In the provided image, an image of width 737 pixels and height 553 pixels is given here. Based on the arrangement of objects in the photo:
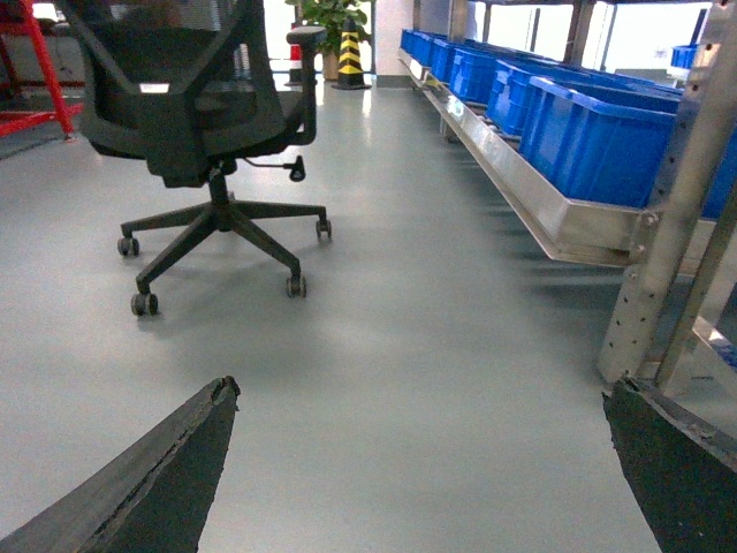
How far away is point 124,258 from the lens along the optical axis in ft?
4.547

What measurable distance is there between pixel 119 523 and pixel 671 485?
90mm

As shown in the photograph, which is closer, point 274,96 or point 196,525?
point 196,525

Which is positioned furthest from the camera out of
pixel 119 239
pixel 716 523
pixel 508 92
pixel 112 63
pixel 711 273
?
pixel 119 239

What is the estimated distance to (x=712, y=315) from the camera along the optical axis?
0.746m

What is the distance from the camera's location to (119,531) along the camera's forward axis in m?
0.067

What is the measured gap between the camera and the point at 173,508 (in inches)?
3.12

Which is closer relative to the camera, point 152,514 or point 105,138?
point 152,514

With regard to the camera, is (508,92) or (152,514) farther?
(508,92)

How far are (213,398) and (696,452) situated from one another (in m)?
0.086

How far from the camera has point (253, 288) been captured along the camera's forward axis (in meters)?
1.241

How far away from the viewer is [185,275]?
4.255 feet

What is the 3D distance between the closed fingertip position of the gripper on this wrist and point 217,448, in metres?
0.043

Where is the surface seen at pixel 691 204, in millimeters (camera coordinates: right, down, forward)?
(480, -125, 696)

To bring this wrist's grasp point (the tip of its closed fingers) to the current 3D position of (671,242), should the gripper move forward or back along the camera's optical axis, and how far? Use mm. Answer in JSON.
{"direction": "forward", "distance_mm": 628}

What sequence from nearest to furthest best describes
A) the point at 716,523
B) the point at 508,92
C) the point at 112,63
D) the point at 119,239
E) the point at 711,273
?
1. the point at 716,523
2. the point at 711,273
3. the point at 112,63
4. the point at 508,92
5. the point at 119,239

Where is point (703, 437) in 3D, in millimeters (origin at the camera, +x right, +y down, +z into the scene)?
(55, 25, 76)

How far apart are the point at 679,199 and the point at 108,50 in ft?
3.568

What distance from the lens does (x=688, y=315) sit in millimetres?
760

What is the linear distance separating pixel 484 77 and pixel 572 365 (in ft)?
3.444

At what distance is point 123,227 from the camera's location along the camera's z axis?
1382 mm

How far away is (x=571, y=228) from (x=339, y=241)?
0.843m

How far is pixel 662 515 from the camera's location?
0.271 ft

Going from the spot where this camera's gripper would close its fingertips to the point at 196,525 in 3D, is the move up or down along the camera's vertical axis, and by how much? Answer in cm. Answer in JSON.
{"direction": "down", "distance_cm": 2.3}

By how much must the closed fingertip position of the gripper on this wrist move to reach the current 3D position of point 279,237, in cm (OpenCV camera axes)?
(-32.5, -18.1, 140.7)

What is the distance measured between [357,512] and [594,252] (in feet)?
1.948

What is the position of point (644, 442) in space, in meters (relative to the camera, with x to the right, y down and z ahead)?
(0.050, 0.029, 0.085)
